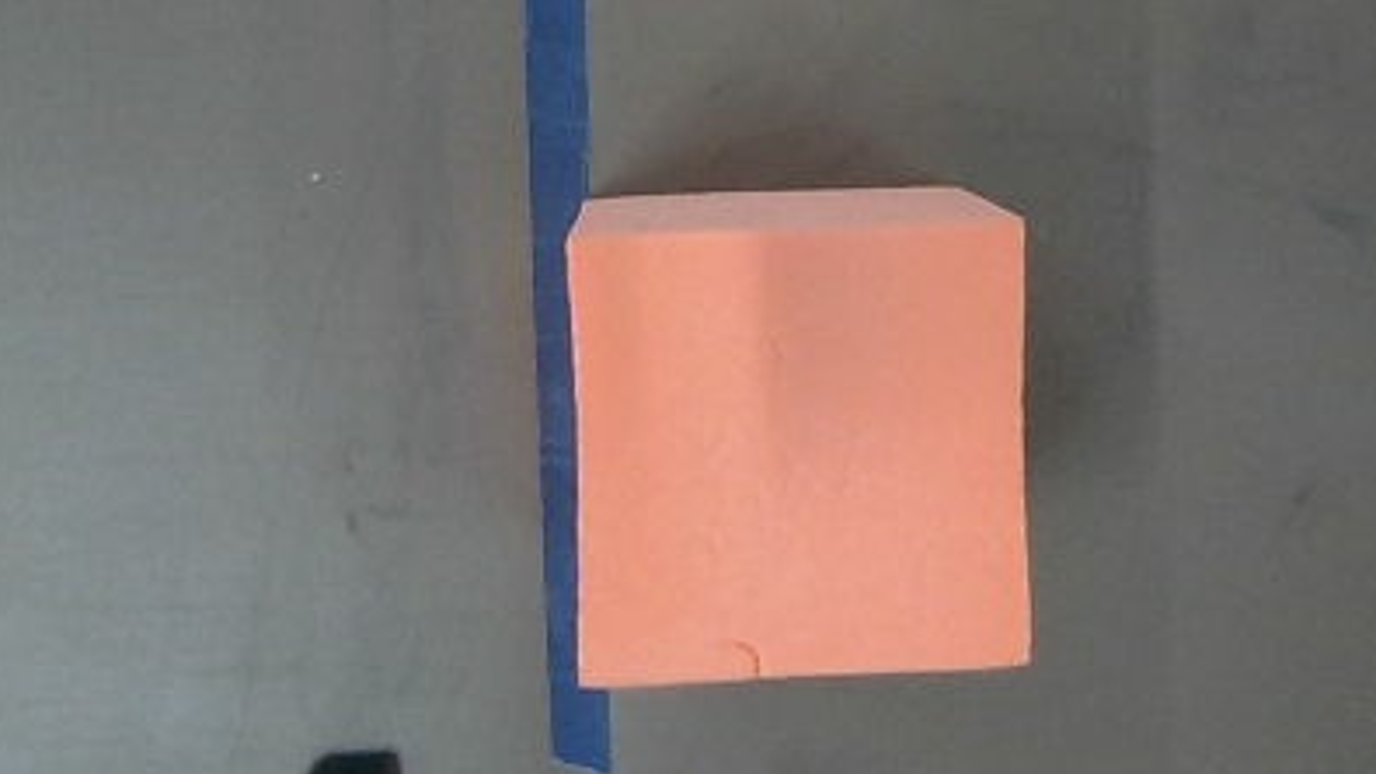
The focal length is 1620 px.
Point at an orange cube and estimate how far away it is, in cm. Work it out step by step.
Pixel: (795, 357)
Opposite edges: (581, 441), (1019, 430)
Size in pixels = sqrt((1019 - 581)**2 + (441 - 430)**2) = 438 px
Real size ~ 5.7 cm
Distance from the camera = focal length * real size / size in pixels = 1620 * 5.7 / 438 = 21.1 cm
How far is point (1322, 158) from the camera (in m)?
0.27
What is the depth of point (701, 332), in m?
0.21
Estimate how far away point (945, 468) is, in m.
0.21
